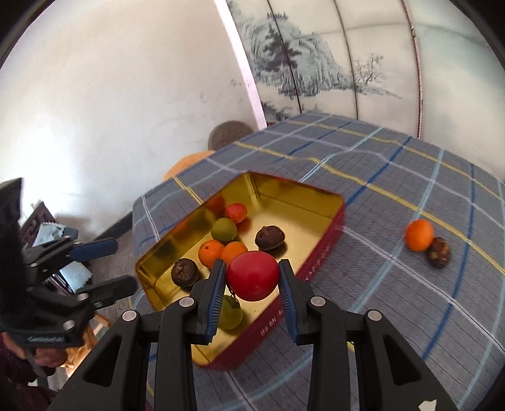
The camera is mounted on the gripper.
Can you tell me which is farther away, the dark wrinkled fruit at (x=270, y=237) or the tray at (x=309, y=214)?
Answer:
the tray
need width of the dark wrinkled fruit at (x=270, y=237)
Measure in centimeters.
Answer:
roughly 4 cm
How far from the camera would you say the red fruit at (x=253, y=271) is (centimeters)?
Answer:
roughly 11 cm
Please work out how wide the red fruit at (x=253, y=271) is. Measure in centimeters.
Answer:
roughly 3 cm
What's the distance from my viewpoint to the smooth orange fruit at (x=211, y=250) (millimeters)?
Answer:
roughly 235 mm
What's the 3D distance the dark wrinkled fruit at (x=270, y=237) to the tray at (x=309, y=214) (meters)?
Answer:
roughly 0.07 m
